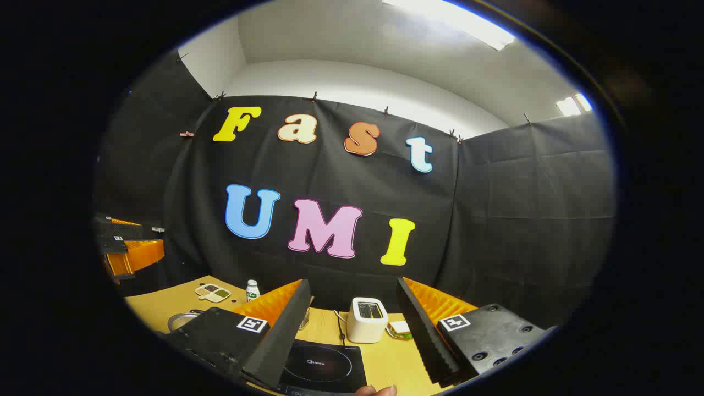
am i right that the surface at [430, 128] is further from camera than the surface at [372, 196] Yes
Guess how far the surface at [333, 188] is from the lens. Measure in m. 1.02 metres.
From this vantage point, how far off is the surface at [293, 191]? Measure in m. Its depth is about 0.98 metres.
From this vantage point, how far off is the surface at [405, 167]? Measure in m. That's 1.12 metres.
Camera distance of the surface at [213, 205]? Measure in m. It's about 0.82 metres away.
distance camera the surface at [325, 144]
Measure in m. 1.07 metres or so.
